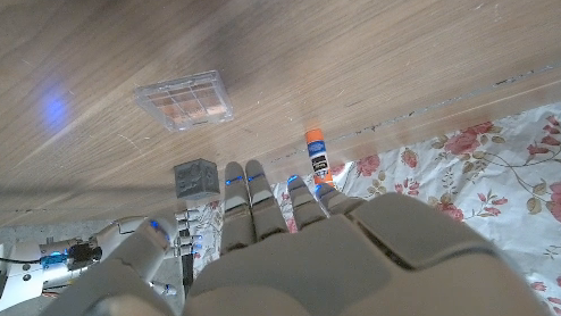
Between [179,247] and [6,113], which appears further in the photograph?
[179,247]

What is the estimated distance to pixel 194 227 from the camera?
1011 millimetres

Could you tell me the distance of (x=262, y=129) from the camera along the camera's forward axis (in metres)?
0.352

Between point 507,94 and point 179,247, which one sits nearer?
point 507,94

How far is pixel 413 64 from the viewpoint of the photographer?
272 mm

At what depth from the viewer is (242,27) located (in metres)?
0.172

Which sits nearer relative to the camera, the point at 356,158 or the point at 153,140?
the point at 153,140

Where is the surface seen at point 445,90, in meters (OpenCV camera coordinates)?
(0.220, -0.082, 0.359)

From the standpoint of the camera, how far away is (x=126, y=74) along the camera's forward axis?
0.620ft

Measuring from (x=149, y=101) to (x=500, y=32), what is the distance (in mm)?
320

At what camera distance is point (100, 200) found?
0.561m

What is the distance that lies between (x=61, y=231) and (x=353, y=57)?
0.971 meters

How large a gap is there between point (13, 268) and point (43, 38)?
314mm

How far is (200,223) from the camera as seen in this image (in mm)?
998

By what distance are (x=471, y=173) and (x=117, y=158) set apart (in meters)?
0.688

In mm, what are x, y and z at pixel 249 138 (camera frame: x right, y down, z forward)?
(-48, -26, 376)

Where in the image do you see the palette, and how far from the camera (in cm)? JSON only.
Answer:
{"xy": [184, 99], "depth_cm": 22.4}

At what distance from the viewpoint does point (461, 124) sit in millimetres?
567
